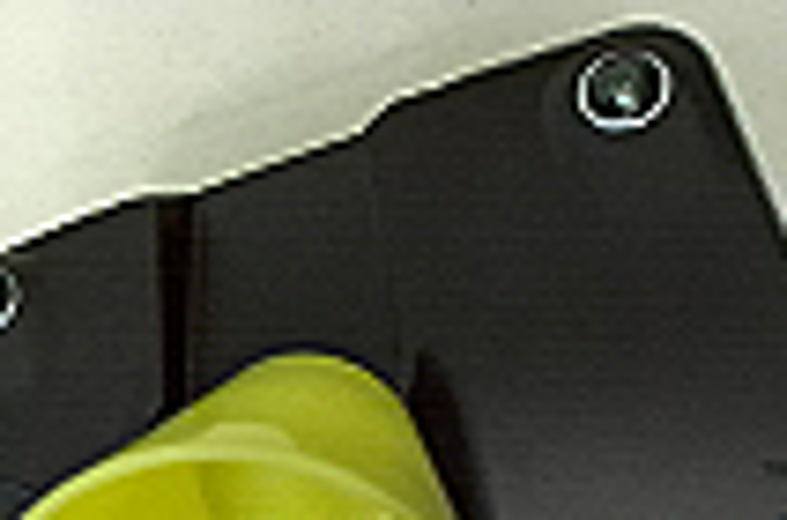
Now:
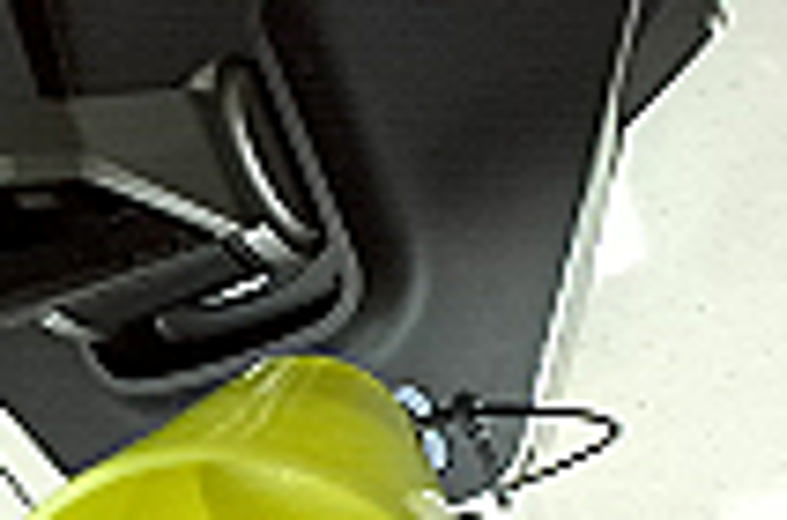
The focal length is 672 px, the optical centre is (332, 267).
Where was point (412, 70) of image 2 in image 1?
[551, 492]
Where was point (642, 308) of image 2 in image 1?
out of view
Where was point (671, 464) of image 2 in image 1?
out of view
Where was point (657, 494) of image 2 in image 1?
out of view
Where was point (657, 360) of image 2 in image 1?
out of view
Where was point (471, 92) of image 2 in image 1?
out of view
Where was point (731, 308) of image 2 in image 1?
out of view
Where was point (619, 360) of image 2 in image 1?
out of view
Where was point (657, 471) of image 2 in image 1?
out of view
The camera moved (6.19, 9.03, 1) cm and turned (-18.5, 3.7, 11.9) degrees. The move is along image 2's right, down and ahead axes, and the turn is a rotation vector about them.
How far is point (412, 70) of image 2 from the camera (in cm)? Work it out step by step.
In image 1: (551, 492)
Lens distortion: small
Corrected for the turn = (551, 492) rotated by (18.5, -3.7, -11.9) degrees = (513, 225)
Shift in y = 225 - 70 = 155 px
Pixels from centre = 225 - 267 = -42 px
Depth = (focal length * move down - pixels from centre * move ahead) / shift = (672 * 9.03 - (-42) * 1) / 155 = (6068.16 - (-42)) / 155 = 6110.16 / 155 = 39.4 cm
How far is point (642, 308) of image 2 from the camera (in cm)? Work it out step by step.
In image 1: out of view, so can't triangulate
Estimated depth ≈ 67.0 cm
